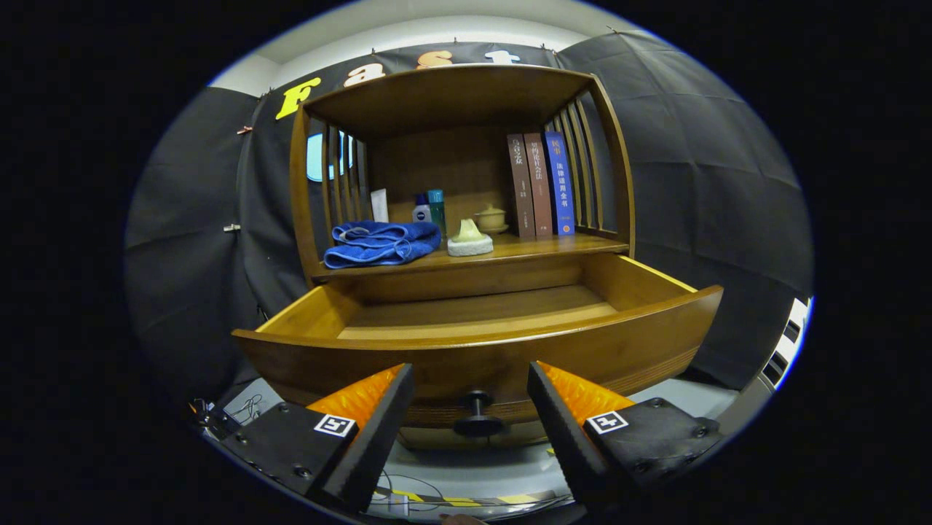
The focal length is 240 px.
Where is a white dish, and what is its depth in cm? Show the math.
Location: (470, 238)
Edges: (448, 239), (488, 235)
Span in pixels = sqrt((488 - 448)^2 + (239 - 235)^2) = 40 px
Physical span: about 6.4 cm
Distance from the camera = focal length * physical span / span in pixels = 240 * 6.4 / 40 = 38.4 cm
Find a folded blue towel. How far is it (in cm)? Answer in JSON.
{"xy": [380, 243], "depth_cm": 37.4}
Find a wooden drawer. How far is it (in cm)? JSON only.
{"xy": [480, 343], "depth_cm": 13.6}
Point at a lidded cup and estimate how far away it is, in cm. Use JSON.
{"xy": [491, 217], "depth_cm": 56.1}
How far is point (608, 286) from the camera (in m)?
0.361
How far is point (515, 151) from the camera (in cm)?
44.5
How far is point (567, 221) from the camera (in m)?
0.475
